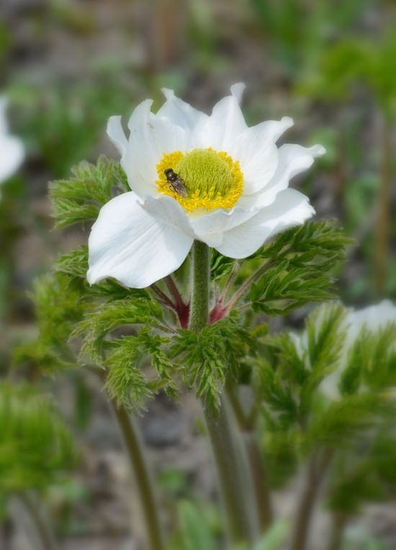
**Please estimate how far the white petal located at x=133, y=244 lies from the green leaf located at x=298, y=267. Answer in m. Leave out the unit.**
0.04

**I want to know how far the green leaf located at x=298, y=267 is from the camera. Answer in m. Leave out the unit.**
0.25

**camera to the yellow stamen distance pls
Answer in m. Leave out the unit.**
0.25

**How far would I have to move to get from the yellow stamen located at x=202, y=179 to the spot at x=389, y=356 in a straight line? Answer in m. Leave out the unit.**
0.07

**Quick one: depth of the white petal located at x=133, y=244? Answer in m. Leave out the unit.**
0.25

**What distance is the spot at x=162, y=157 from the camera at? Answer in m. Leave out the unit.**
0.27

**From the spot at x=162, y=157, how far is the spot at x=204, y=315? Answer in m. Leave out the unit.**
0.04

